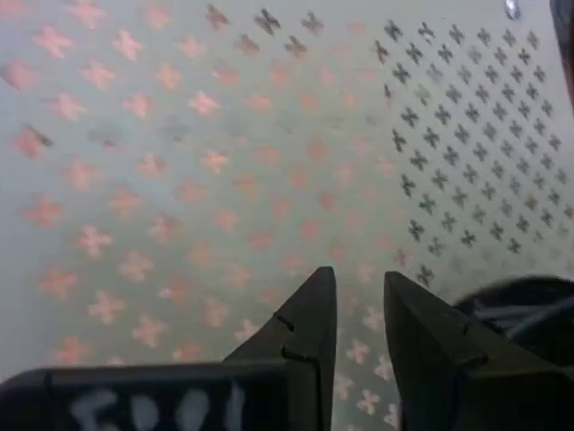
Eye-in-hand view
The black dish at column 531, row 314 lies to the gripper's right.
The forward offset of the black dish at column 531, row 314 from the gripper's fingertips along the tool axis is 1.1 centimetres.
